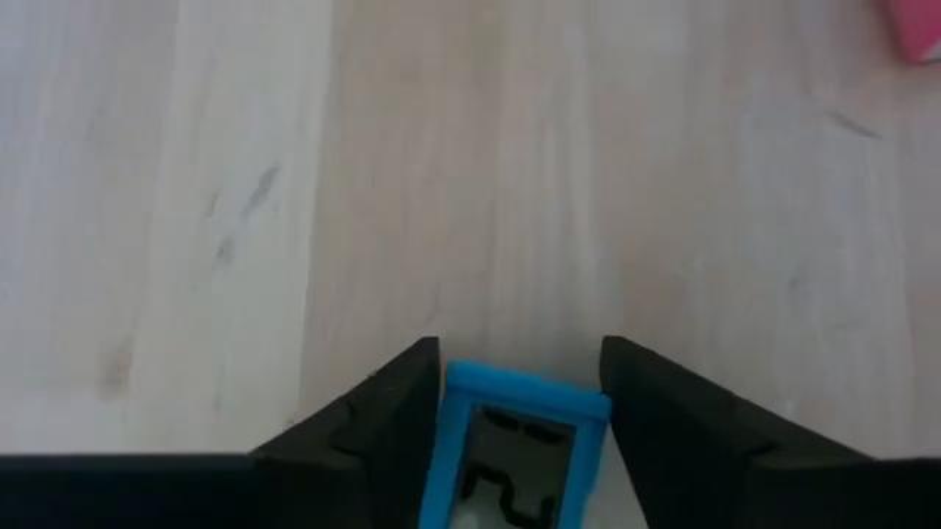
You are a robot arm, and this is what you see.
For a straight-on approach to the pink plug block at pixel (919, 49), what lateral and vertical repositioning does the gripper need first in mm?
Answer: right: 83 millimetres, up: 65 millimetres
Find the depth of the pink plug block at pixel (919, 49). Answer in mm.
Answer: about 99 millimetres
